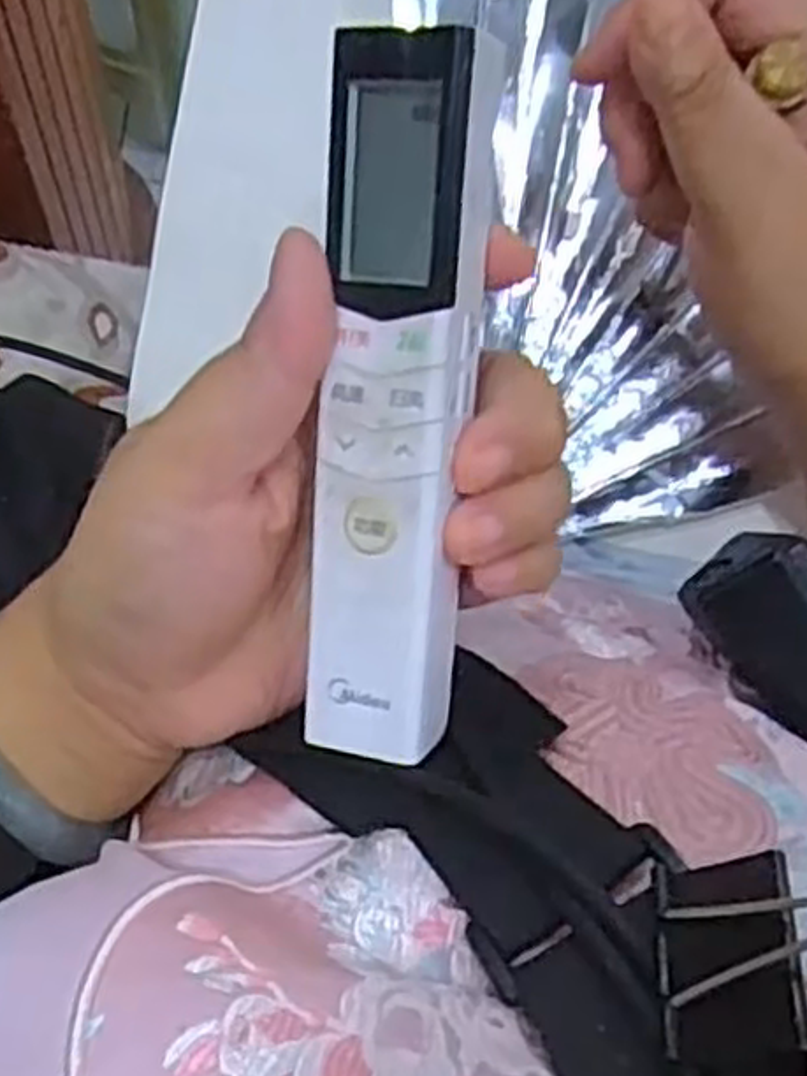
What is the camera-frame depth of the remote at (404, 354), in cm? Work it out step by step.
Edge pixels: (418, 27), (385, 765)
Actual span parallel to the image plane ≈ 15.6 cm
Span in pixels = √((418 − 385)² + (765 − 27)²) = 739 px
Focal length ≈ 1180 px
Distance from the camera = focal length × actual span / span in pixels = 1180 × 15.6 / 739 = 24.9 cm
